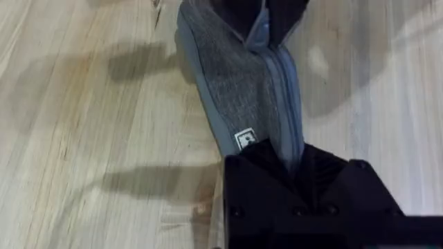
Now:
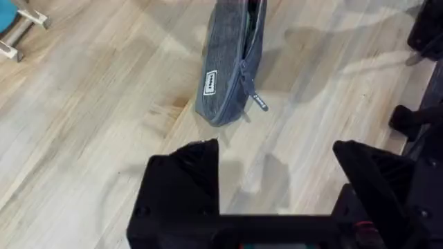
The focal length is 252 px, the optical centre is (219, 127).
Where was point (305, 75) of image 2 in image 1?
[359, 69]
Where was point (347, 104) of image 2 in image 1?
[434, 84]
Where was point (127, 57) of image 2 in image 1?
[90, 155]
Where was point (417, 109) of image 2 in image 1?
out of view
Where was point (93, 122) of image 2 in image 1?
out of view
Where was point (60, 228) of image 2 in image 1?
out of view
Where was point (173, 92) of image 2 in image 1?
[185, 179]
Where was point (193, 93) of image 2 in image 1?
[217, 167]
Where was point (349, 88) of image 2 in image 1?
[424, 61]
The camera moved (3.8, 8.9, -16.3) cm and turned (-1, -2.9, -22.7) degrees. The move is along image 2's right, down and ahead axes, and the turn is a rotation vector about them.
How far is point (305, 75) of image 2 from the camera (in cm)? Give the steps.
Same point in image 1: (359, 69)
Lens distortion: small
With the camera's turn undone = (359, 69) rotated by (1, 2.9, 22.7) degrees = (389, 126)
Shift in x = 389 - 305 = 84 px
Pixels from centre = 389 - 219 = 170 px
Depth = (focal length * move right - pixels from centre * move ahead) / shift = (252 * 3.8 - 170 * (-16.3)) / 84 = (957.6 - (-2771)) / 84 = 3728.6 / 84 = 44.4 cm
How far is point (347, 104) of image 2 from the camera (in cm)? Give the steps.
Same point in image 1: (434, 84)
Lens distortion: small
With the camera's turn undone = (434, 84) rotated by (1, 2.9, 22.7) degrees = (458, 171)
Shift in x = 458 - 347 = 111 px
Pixels from centre = 458 - 219 = 239 px
Depth = (focal length * move right - pixels from centre * move ahead) / shift = (252 * 3.8 - 239 * (-16.3)) / 111 = (957.6 - (-3895.7)) / 111 = 4853.3 / 111 = 43.7 cm
